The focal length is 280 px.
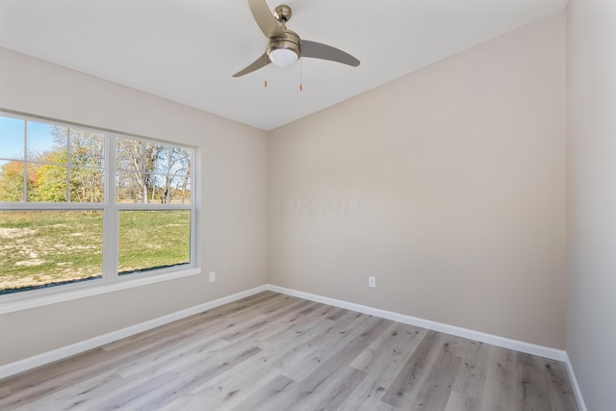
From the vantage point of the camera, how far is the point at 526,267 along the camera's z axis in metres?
2.49

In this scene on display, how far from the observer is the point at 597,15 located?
153 cm

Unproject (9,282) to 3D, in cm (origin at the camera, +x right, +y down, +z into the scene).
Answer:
(-237, 61, 222)

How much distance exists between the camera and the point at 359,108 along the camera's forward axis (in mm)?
3459

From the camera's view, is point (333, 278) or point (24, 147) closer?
point (24, 147)

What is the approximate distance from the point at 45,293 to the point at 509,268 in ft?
13.4

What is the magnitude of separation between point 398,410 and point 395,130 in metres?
2.62

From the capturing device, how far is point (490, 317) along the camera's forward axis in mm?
2645

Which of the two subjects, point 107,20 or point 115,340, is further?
point 115,340

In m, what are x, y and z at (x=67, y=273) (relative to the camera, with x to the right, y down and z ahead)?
(-2.16, 0.61, 2.51)

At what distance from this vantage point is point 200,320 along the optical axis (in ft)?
10.4

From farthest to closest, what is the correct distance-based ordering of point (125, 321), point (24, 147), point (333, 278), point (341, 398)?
point (333, 278)
point (125, 321)
point (24, 147)
point (341, 398)

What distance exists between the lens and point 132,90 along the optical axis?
2.79 metres

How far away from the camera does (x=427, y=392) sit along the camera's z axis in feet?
6.51

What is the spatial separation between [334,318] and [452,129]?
7.98 feet

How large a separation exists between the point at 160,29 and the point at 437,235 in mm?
3055

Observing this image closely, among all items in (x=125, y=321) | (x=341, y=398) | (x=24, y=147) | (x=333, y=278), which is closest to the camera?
(x=341, y=398)

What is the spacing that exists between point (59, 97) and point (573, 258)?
4.29 m

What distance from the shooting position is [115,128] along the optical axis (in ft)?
8.78

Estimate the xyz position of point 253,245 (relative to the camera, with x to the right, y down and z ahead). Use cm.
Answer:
(-80, 60, 412)

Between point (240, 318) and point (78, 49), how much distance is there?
291cm

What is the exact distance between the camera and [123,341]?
2658 millimetres
